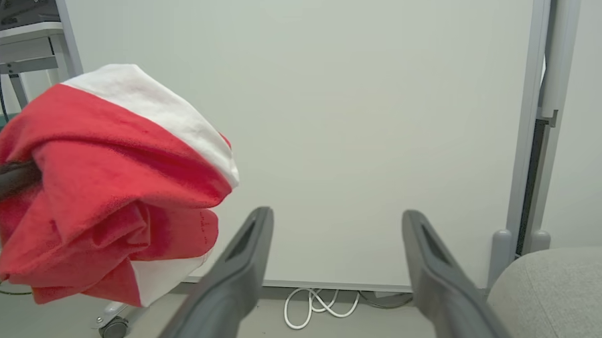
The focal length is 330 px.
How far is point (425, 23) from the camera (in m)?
0.602
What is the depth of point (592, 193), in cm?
66.8
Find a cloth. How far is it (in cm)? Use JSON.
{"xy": [109, 229], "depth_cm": 14.9}
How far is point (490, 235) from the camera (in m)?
0.747
